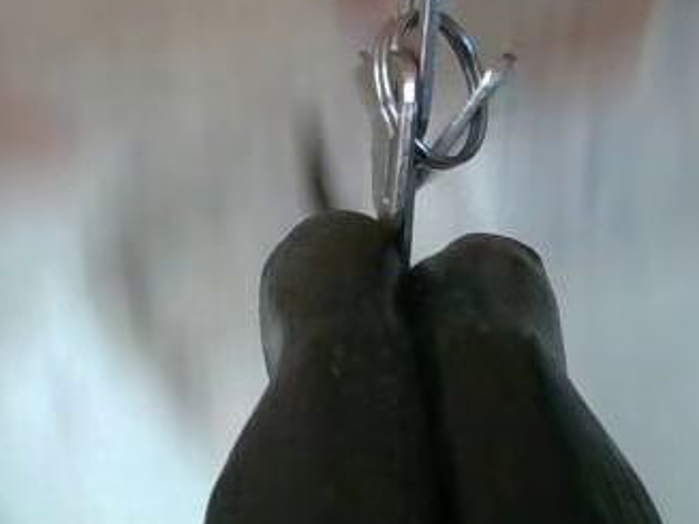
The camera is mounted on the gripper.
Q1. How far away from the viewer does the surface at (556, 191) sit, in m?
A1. 0.731 m.

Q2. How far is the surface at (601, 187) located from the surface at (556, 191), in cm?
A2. 3.7 cm.

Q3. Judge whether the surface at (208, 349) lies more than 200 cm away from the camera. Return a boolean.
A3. False

